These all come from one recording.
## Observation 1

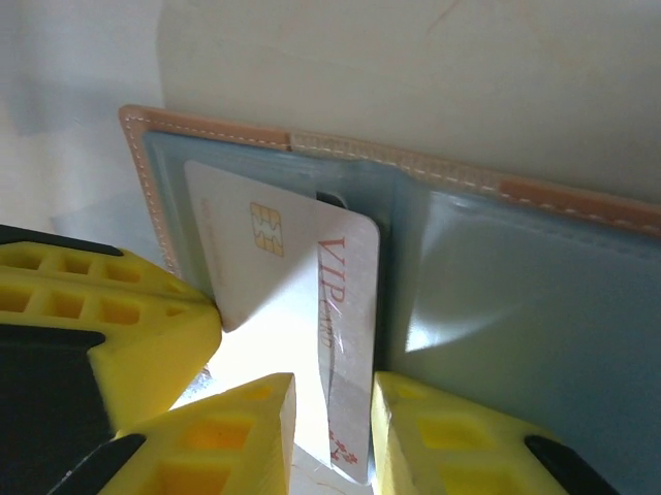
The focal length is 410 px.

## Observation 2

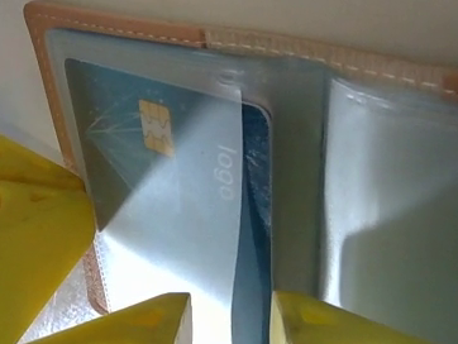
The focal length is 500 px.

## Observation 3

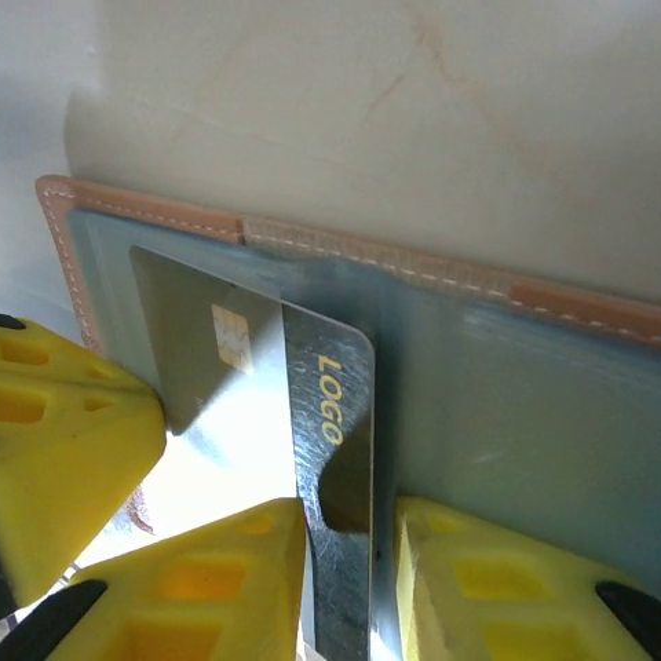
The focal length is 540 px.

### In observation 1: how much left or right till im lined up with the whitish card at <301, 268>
Left 0.007 m.

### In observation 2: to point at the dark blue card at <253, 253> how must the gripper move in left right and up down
Right 0.004 m, up 0.009 m.

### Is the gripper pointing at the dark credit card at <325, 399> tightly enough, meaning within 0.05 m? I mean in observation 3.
Yes.

